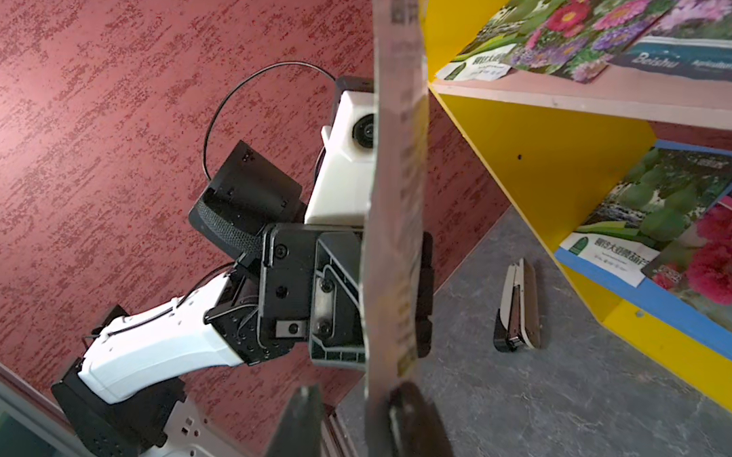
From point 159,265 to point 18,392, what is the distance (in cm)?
26.6

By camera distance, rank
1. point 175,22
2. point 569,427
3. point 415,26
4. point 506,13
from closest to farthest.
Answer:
point 415,26, point 506,13, point 569,427, point 175,22

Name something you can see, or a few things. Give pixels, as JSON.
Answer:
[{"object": "bag", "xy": [395, 177]}]

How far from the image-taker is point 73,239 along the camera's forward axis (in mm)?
741

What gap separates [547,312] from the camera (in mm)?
738

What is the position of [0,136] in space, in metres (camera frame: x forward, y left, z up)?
(0.665, 0.562, 0.132)

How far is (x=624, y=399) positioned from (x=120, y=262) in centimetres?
75.8

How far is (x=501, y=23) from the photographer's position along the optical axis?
452mm

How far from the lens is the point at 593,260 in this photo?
550mm

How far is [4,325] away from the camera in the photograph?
0.739m

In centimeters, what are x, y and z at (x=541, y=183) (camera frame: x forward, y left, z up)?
(56.5, -21.3, 5.5)

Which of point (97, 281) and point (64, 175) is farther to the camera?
point (97, 281)

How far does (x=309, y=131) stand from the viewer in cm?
83.5

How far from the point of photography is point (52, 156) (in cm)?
69.8

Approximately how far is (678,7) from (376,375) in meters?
0.290

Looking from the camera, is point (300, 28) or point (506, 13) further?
point (300, 28)

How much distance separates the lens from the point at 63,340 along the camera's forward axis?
2.547ft

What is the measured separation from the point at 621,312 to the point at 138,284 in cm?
74.9
